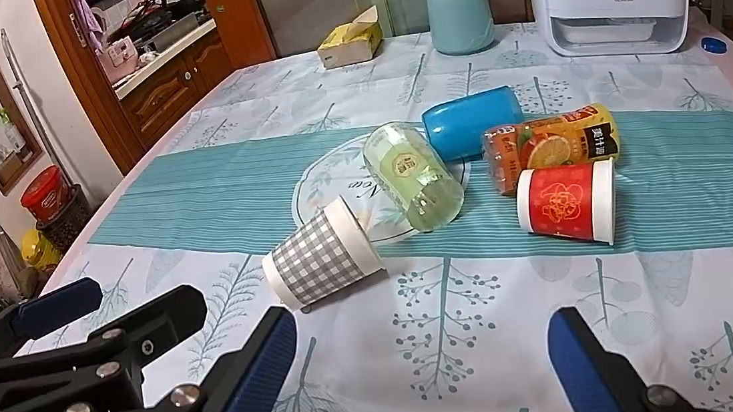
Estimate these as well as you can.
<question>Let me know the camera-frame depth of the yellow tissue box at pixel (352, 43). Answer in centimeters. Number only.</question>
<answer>71.5</answer>
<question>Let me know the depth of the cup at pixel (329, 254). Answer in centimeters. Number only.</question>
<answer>30.4</answer>
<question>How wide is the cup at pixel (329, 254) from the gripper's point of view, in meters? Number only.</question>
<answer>0.058</answer>
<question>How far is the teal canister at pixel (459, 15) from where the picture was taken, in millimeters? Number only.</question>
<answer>626</answer>
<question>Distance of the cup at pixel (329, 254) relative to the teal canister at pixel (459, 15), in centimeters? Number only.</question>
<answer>49.4</answer>
